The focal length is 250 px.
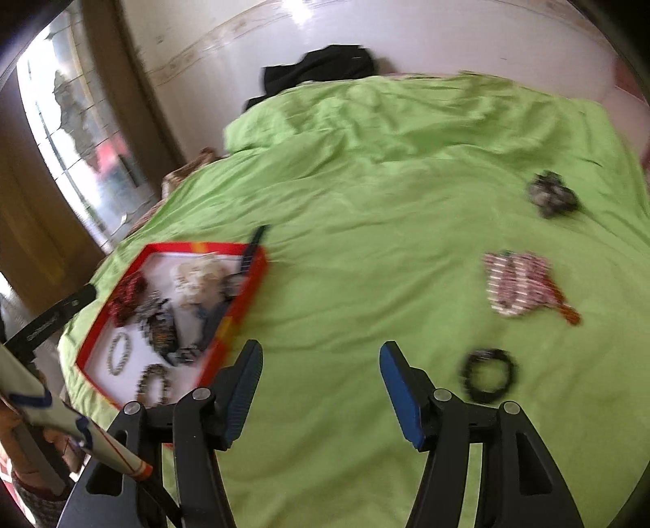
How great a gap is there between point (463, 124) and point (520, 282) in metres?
0.332

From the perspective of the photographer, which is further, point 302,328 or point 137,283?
point 137,283

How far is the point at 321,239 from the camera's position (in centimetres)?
33.7

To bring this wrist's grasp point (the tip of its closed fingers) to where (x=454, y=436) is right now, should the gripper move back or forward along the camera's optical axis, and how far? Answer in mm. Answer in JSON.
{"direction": "back", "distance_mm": 75}

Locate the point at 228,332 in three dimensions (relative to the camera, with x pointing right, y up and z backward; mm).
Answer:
(-97, -55, -249)

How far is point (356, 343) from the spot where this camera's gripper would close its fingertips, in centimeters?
10.4

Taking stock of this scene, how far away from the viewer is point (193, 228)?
43.7 cm

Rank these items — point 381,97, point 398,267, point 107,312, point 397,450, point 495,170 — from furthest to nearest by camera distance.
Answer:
point 381,97 > point 495,170 > point 107,312 > point 398,267 > point 397,450

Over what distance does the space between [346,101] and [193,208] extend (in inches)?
16.47

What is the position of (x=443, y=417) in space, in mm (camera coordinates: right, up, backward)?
(39, -43, -63)

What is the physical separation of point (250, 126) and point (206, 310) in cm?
53.2

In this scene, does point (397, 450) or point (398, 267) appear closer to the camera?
point (397, 450)

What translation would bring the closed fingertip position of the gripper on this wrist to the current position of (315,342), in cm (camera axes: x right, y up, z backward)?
(-0.6, -2.3, -10.7)

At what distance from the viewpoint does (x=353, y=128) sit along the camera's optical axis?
0.447 meters

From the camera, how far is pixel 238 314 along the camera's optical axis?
0.264m

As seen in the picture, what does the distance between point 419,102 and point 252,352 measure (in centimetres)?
52.3

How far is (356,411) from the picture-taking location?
184 millimetres

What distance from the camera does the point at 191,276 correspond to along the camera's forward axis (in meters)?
0.274

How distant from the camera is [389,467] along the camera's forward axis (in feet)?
0.470

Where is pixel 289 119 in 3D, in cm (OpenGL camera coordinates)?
(-7.4, 38.7, -50.6)

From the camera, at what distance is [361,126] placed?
43.8cm

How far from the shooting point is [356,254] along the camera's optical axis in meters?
0.304

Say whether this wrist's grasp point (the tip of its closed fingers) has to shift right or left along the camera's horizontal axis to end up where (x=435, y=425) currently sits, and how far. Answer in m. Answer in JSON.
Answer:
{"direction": "right", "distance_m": 0.035}

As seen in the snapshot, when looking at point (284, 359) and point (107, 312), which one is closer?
point (284, 359)

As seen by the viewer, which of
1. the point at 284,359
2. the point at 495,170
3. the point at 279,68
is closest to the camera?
the point at 284,359

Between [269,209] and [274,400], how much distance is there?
1.059 ft
